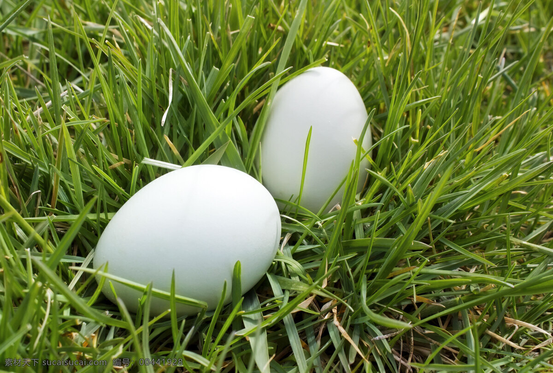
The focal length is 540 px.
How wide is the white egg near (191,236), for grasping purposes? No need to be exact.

0.04 m

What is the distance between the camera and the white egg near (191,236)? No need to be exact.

0.15 m

